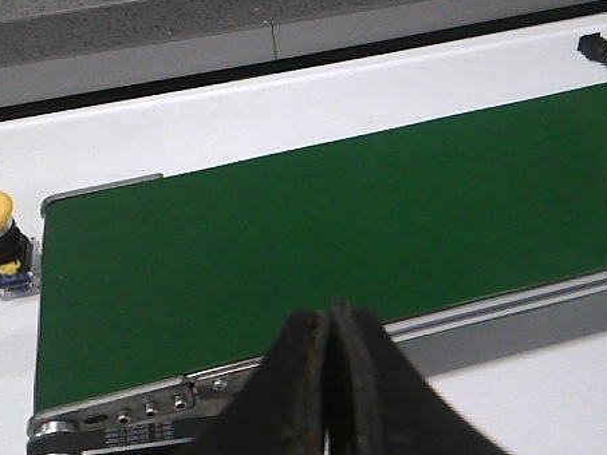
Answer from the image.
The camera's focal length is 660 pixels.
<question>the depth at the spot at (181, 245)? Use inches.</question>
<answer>15.9 inches</answer>
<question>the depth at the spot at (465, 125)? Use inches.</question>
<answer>17.8 inches</answer>
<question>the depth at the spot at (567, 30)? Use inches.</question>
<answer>24.8 inches</answer>
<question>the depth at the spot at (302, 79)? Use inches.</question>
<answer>24.1 inches</answer>
